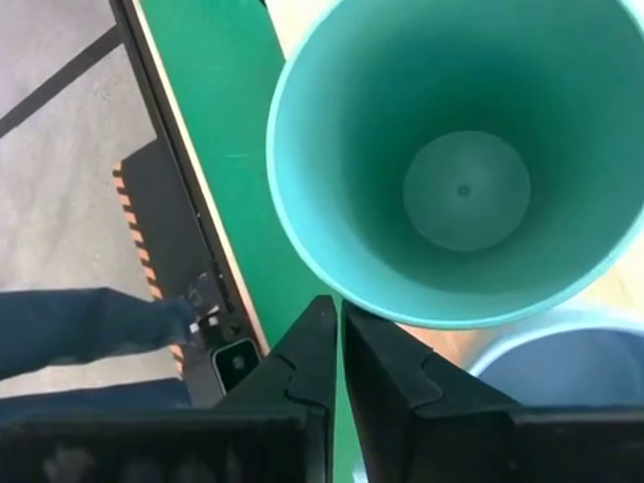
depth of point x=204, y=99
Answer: around 12.2 inches
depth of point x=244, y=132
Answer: around 11.8 inches
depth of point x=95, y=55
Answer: around 58.7 inches
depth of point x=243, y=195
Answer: around 11.8 inches
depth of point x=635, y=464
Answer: around 1.5 inches
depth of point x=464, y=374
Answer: around 2.7 inches
